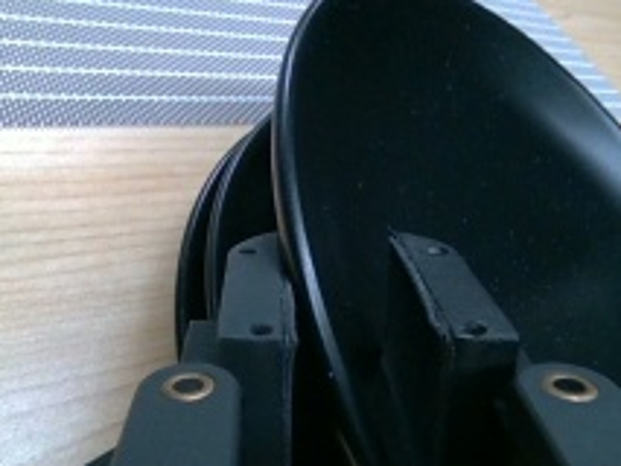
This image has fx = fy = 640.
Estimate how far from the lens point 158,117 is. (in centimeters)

21

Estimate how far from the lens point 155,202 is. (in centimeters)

19

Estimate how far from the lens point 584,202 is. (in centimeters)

22

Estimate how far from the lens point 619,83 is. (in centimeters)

45

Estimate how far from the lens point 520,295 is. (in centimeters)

20

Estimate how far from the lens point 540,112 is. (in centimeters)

22

